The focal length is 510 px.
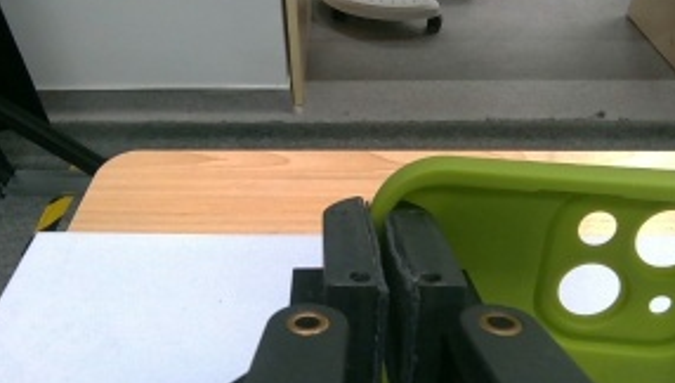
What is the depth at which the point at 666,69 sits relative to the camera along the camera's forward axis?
1.605 meters

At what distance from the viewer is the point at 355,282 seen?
0.267ft

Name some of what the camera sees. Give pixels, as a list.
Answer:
- green case [577, 273]

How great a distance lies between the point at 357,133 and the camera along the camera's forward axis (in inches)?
55.03

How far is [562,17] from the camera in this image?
72.67 inches

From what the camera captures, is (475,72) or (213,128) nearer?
(213,128)

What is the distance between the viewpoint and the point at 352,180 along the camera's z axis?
0.339 m

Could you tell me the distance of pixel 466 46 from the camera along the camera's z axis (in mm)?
1715

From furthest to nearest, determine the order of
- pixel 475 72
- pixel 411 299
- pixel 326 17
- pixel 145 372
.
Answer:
pixel 326 17
pixel 475 72
pixel 145 372
pixel 411 299

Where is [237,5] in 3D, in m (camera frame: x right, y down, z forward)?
(-0.243, -0.447, 1.245)

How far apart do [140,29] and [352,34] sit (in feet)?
2.473

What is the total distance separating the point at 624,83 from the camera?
5.098 feet

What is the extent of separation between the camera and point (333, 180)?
0.339 meters

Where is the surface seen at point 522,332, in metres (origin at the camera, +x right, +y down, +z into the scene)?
(0.026, 0.020, 0.072)

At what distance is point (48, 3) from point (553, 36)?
1.523 m

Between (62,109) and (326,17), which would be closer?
(62,109)

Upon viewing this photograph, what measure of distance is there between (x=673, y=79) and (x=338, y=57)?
1.016 metres

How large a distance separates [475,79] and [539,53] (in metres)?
0.270
